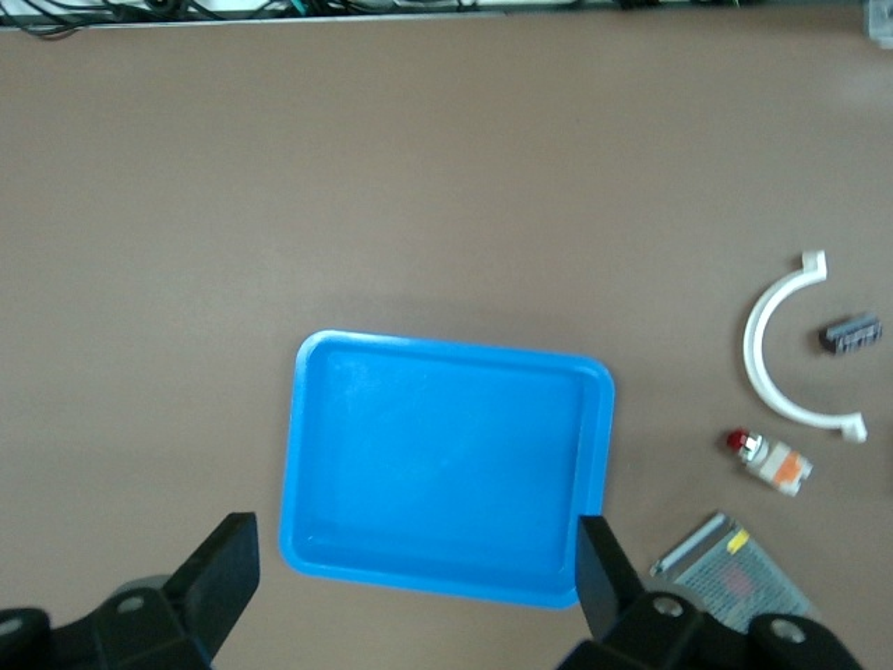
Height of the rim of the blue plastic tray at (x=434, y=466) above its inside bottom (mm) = 26
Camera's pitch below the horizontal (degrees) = 87
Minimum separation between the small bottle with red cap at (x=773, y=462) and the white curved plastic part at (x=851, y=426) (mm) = 26
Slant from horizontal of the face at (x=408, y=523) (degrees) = 0
